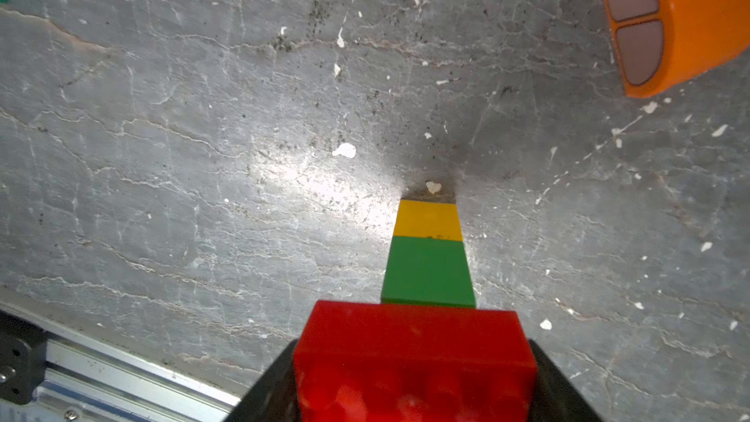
1. Can you confirm the jaws are lined up with the small green brick at <427, 277> to within 0.8 inches? True or false?
True.
2. Is it the lego at <423, 376> or the yellow brick at <427, 219> that's closer to the gripper fingers?
The lego.
3. Still short of the small green brick at <427, 277> after the jaws advance 1.7 inches straight ahead? True or false?
False.
